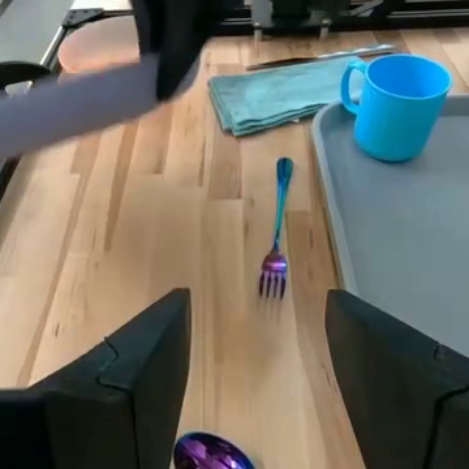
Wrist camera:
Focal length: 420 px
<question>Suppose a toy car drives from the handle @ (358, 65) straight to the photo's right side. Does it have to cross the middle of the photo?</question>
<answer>no</answer>
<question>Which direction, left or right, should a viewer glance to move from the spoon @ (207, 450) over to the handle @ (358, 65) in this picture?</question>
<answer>right</answer>
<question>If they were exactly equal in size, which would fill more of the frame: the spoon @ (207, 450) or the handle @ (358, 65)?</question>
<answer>the spoon</answer>
